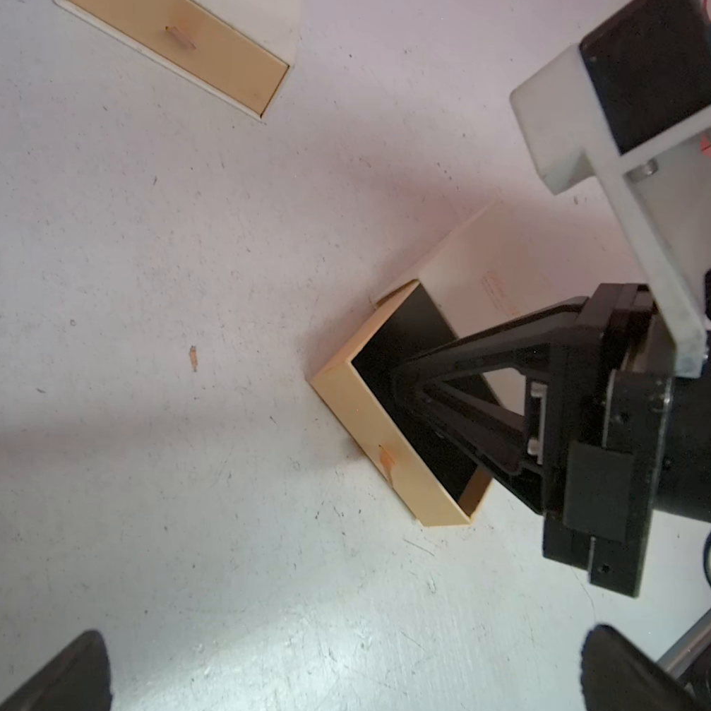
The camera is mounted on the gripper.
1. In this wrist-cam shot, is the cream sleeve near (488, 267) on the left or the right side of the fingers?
Right
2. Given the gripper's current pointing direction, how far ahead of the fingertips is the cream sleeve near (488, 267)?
Roughly 18.9 centimetres
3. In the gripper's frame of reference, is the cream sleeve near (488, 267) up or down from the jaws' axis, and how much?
Up 2.9 centimetres
